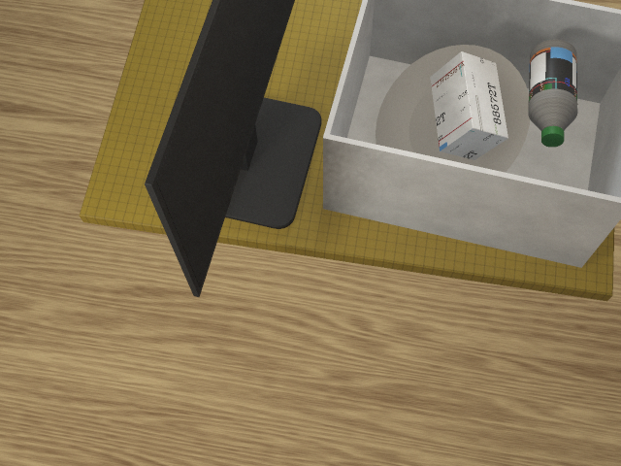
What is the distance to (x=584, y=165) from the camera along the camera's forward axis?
1305 mm

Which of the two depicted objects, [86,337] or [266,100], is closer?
[266,100]

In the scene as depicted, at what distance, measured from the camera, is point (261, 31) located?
3.700ft

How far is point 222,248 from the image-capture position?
2010 mm

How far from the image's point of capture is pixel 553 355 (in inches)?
74.57

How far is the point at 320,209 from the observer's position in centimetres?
128.5

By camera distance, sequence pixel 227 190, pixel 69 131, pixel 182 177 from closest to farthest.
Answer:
pixel 182 177, pixel 227 190, pixel 69 131

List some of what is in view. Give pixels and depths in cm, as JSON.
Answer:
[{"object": "monitor", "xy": [223, 135], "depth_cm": 104.9}]

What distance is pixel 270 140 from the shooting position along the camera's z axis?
4.341 ft

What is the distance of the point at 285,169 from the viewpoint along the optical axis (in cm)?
130.2

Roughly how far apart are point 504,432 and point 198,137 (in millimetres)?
1186

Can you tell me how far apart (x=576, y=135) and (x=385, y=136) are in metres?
0.311

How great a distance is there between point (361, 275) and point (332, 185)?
2.615 ft

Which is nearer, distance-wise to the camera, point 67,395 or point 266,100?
point 266,100

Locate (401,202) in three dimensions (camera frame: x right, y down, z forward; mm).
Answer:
(131, -44, 1196)

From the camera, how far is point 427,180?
111.5 centimetres

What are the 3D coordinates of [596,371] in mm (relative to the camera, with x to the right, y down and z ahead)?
(649, 314, 1878)

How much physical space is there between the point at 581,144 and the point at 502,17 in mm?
250
